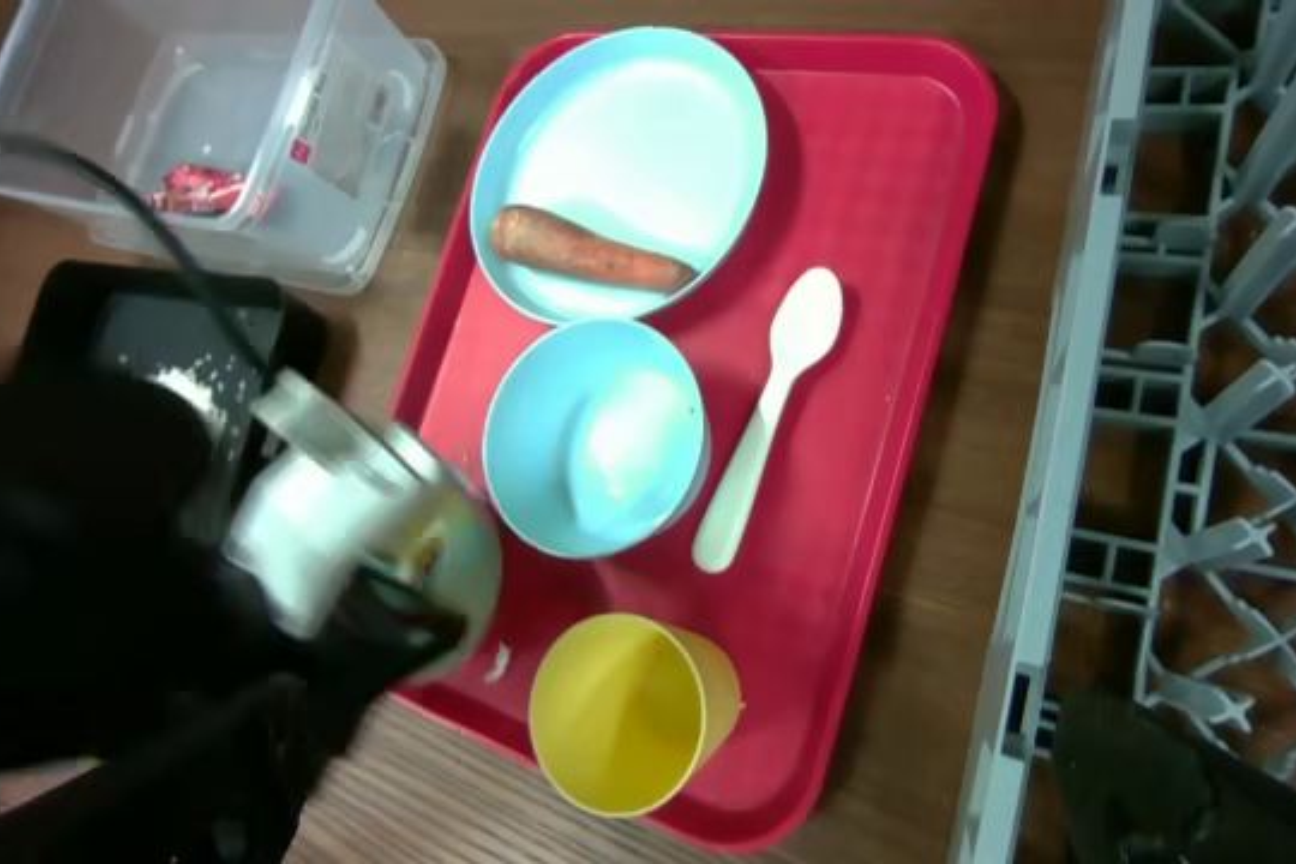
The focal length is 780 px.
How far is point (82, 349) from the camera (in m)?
0.61
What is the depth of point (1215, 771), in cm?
6.9
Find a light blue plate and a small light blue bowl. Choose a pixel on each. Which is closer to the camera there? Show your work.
Light blue plate: pixel (625, 147), depth ≈ 45.9 cm
Small light blue bowl: pixel (577, 361), depth ≈ 41.2 cm
Comparison: 41.2 < 45.9
Closer to the camera: small light blue bowl
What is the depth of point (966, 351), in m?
0.37
